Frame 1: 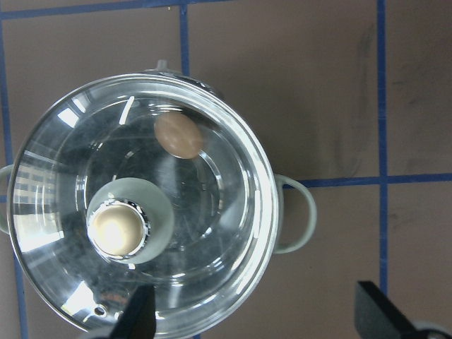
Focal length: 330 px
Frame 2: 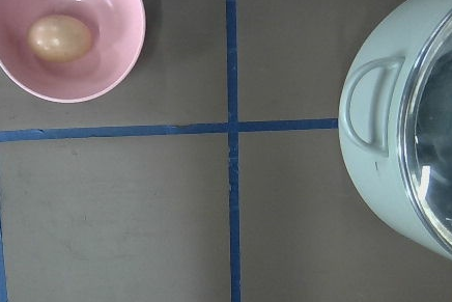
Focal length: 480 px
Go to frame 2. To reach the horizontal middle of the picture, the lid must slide left.
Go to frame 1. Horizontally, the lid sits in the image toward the left.
